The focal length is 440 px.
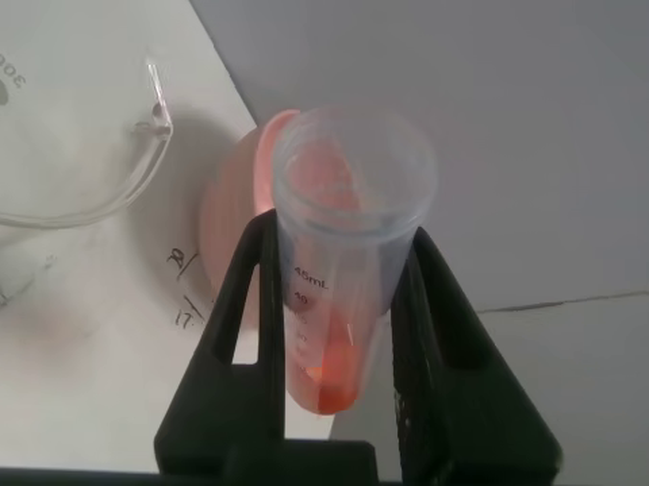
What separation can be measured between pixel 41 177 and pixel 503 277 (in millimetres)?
364

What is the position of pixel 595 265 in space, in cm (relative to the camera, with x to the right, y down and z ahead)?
(22.4, 1.9, 37.6)

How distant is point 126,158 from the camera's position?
237 mm

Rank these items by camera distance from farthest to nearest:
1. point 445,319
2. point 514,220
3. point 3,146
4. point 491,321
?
1. point 491,321
2. point 514,220
3. point 3,146
4. point 445,319

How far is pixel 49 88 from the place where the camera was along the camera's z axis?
203mm

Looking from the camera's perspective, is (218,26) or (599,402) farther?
(599,402)

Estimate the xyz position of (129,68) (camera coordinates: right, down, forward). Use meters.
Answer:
(-0.115, -0.103, 0.252)

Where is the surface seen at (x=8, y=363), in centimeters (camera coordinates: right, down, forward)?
(-12.5, 4.8, 16.5)

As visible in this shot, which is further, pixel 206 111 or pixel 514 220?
pixel 514 220

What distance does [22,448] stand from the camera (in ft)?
0.535

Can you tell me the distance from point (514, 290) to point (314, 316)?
1.121 feet

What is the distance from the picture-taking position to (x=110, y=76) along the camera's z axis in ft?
0.782

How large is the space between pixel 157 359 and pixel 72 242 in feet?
0.247

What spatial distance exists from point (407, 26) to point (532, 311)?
0.279m

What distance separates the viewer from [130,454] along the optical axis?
0.204 m

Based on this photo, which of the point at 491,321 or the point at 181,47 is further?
the point at 491,321

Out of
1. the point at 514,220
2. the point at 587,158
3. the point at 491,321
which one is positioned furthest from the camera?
the point at 491,321

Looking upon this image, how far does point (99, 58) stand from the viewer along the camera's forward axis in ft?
0.768

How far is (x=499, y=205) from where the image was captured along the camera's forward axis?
1.189ft

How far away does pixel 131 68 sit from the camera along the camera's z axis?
25.4cm

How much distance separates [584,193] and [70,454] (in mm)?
367

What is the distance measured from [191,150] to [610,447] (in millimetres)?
556

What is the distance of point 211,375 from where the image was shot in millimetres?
78
